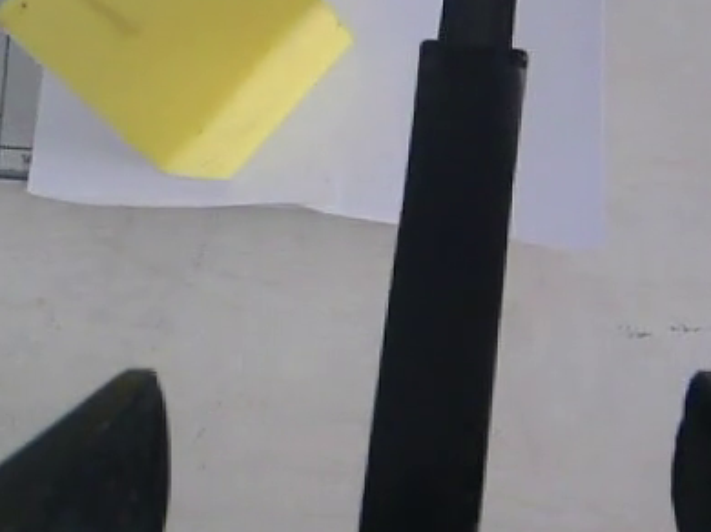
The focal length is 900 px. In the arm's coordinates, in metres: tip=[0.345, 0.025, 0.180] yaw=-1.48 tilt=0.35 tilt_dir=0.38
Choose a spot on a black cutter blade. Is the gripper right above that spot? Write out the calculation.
Black cutter blade: at (453, 343)
Going straight down, the gripper lands at: (435, 403)
Error right in the picture ≈ 0.003 m
Error up in the picture ≈ 0.009 m
Picture right, in the arm's axes = (cos(yaw), sin(yaw)) = (cos(-1.48), sin(-1.48)) = (0.091, -0.996)
Picture up, in the arm's axes = (-sin(yaw), cos(yaw)) = (0.996, 0.091)
Move = error right · picture right + error up · picture up = 0.003 · (0.091, -0.996) + 0.009 · (0.996, 0.091) = (0.009, -0.002) m
Goal = tip + move = (0.345, 0.025) + (0.009, -0.002) = (0.354, 0.023) m
Distance to move = √(0.009² + (-0.002)²) = 0.009 m
Lined up (within 0.02 m)? 0.009 < 0.02, so yes
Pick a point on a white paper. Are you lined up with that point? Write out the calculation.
White paper: at (562, 68)
Going straight down, the gripper lands at: (435, 403)
Error right in the picture ≈ 0.027 m
Error up in the picture ≈ 0.069 m
Picture right, in the arm's axes = (cos(yaw), sin(yaw)) = (cos(-1.48), sin(-1.48)) = (0.091, -0.996)
Picture up, in the arm's axes = (-sin(yaw), cos(yaw)) = (0.996, 0.091)
Move = error right · picture right + error up · picture up = 0.027 · (0.091, -0.996) + 0.069 · (0.996, 0.091) = (0.071, -0.021) m
Goal = tip + move = (0.345, 0.025) + (0.071, -0.021) = (0.416, 0.004) m
Distance to move = √(0.071² + (-0.021)²) = 0.074 m
Lined up (within 0.02 m)? 0.074 ≥ 0.02, so no
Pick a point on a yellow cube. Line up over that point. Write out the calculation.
Yellow cube: at (170, 13)
Going straight down, the gripper lands at: (435, 403)
Error right in the picture ≈ -0.074 m
Error up in the picture ≈ 0.075 m
Picture right, in the arm's axes = (cos(yaw), sin(yaw)) = (cos(-1.48), sin(-1.48)) = (0.091, -0.996)
Picture up, in the arm's axes = (-sin(yaw), cos(yaw)) = (0.996, 0.091)
Move = error right · picture right + error up · picture up = -0.074 · (0.091, -0.996) + 0.075 · (0.996, 0.091) = (0.068, 0.081) m
Goal = tip + move = (0.345, 0.025) + (0.068, 0.081) = (0.413, 0.106) m
Distance to move = √(0.068² + 0.081²) = 0.106 m
Lined up already (within 0.02 m)? 0.106 ≥ 0.02, so no
